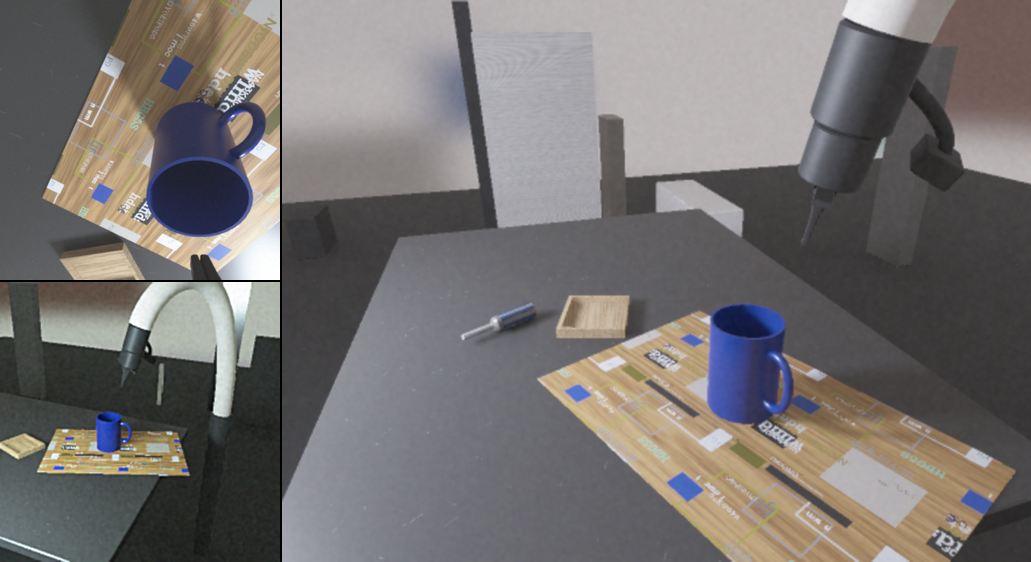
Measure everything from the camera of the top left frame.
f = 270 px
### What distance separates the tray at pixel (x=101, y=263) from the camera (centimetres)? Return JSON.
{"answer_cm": 44.9}

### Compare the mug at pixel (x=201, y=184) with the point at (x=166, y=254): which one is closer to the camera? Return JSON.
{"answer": "mug at pixel (x=201, y=184)"}

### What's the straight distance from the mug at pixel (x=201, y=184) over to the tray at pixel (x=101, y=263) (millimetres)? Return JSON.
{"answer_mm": 258}

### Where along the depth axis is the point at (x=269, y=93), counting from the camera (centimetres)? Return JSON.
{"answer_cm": 28.0}

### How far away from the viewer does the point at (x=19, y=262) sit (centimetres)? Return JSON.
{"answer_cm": 48.4}

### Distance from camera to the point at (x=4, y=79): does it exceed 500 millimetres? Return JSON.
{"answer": false}

